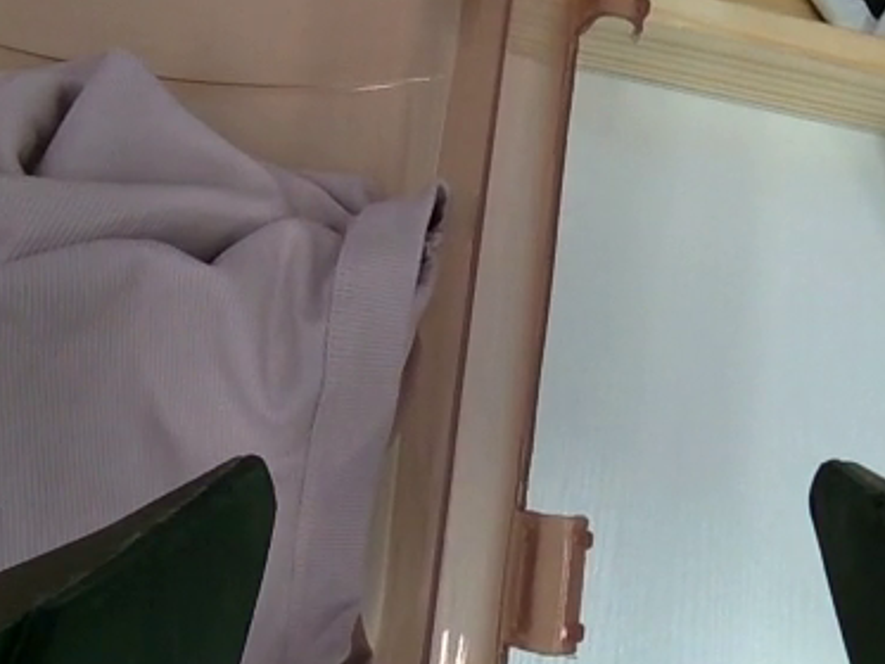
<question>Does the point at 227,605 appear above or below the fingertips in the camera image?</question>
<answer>below</answer>
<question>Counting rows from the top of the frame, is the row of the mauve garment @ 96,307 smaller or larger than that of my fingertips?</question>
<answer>smaller</answer>
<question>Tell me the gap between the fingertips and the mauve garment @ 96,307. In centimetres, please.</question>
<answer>16.6</answer>
